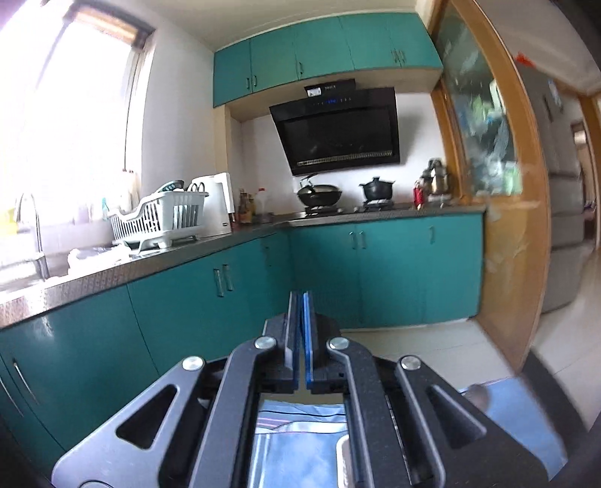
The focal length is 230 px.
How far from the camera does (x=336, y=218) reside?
1.349 meters

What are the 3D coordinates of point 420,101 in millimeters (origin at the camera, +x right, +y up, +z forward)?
(1032, 1178, 1540)

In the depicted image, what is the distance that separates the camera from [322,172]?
71.94 inches

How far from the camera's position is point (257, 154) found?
1.952 meters

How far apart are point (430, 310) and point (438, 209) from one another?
0.650m

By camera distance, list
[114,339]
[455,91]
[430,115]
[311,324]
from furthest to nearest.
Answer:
[430,115], [455,91], [114,339], [311,324]

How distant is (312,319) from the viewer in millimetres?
96

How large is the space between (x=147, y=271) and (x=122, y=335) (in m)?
0.165

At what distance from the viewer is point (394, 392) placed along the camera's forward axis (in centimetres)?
6.2

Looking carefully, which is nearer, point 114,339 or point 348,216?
point 114,339

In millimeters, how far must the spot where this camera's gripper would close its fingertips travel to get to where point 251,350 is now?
59

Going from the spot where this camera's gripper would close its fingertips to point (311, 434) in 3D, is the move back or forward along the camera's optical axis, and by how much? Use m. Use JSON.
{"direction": "forward", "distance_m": 0.150}

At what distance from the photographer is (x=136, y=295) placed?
421 millimetres

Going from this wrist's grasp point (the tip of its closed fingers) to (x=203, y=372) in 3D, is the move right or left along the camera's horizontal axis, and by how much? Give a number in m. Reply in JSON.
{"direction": "left", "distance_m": 0.033}

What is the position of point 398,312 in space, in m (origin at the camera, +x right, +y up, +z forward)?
(0.630, -0.474, 1.340)

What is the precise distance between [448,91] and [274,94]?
53.24 inches

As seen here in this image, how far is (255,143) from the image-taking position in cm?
194.5

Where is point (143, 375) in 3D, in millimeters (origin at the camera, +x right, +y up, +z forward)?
(-372, -323, 378)

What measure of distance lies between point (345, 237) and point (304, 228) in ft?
0.850

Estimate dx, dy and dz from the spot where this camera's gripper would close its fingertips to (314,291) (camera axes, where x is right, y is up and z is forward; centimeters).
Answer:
(9.1, -30.7, 133.2)

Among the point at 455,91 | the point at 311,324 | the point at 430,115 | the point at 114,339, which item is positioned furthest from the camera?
the point at 430,115

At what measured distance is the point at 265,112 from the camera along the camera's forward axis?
1.840 metres

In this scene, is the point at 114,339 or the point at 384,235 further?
the point at 384,235

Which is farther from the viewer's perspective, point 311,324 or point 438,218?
point 438,218

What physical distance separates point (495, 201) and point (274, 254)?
131.9 centimetres

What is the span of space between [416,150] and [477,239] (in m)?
0.884

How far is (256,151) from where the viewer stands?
195.1 centimetres
